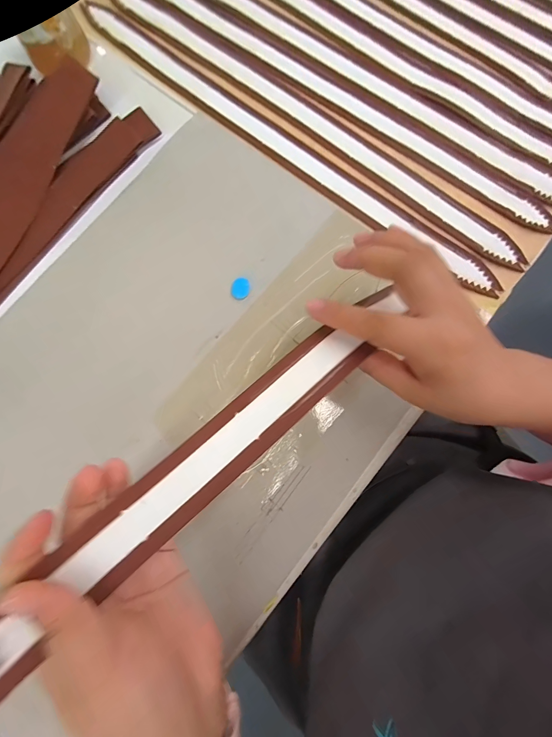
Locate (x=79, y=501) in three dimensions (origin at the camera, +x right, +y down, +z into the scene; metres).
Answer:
(-0.100, 0.068, 0.177)

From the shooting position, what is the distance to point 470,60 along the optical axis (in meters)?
0.39

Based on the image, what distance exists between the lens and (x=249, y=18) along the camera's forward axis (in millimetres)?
409

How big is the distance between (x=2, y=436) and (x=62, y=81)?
1.210 ft

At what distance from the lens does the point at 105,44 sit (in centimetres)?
40.3

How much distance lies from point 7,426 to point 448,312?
421mm

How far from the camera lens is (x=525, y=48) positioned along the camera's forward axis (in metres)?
0.39

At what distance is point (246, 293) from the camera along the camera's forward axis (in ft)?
1.12

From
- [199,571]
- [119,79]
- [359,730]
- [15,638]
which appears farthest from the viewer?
[119,79]

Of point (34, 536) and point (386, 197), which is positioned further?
point (386, 197)

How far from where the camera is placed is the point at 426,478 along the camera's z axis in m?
0.35

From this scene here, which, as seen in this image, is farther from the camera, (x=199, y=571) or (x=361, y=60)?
(x=361, y=60)

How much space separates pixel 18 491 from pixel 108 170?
34.4cm

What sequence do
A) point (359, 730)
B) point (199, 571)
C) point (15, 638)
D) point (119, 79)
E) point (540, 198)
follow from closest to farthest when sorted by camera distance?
point (15, 638)
point (359, 730)
point (199, 571)
point (540, 198)
point (119, 79)

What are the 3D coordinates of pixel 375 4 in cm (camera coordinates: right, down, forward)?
(11.9, -42.8, 40.5)

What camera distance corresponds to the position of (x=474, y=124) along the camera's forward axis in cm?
37.1

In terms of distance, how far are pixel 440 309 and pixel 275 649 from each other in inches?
16.48

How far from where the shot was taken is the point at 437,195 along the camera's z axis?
0.35m

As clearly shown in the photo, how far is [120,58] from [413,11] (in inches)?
13.70

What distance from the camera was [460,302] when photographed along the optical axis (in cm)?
20.4

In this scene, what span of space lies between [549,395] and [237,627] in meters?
0.30

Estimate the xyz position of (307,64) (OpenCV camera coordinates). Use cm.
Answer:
(3.7, -34.6, 39.4)

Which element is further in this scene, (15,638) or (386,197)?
(386,197)
